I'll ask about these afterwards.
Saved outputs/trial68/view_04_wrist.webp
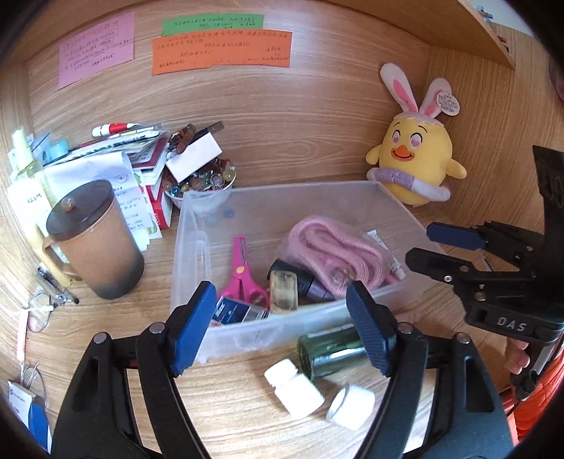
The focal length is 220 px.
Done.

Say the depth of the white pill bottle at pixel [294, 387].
133 mm

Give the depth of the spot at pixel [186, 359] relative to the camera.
66 mm

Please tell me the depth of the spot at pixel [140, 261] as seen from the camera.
218 mm

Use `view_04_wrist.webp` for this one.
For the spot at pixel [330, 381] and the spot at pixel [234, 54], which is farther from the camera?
the spot at pixel [234, 54]

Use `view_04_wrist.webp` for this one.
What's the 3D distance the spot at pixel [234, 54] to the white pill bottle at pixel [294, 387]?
394 mm

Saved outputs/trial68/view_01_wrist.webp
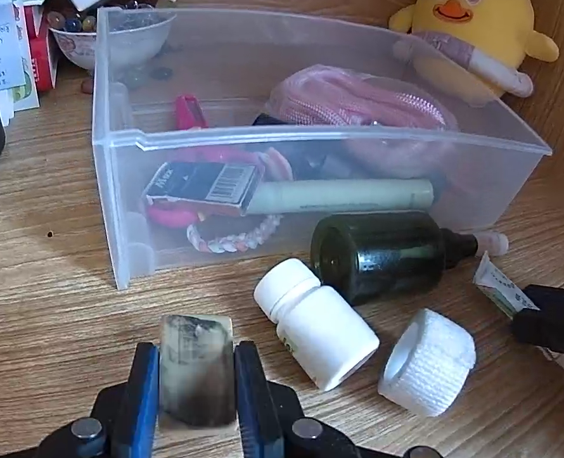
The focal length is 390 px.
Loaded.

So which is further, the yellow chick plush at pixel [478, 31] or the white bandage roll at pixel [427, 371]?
the yellow chick plush

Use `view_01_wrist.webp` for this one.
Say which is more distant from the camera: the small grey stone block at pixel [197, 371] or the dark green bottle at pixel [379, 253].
the dark green bottle

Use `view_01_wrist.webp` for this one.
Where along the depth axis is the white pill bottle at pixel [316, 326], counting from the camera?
143 mm

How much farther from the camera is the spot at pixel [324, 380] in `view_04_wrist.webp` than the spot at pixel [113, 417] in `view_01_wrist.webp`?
82 mm

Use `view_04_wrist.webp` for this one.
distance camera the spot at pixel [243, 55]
239 mm

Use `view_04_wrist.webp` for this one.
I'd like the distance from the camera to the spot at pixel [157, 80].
220 mm

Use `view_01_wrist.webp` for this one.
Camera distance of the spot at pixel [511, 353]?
182 mm

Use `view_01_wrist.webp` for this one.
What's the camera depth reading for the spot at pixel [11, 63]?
208 mm

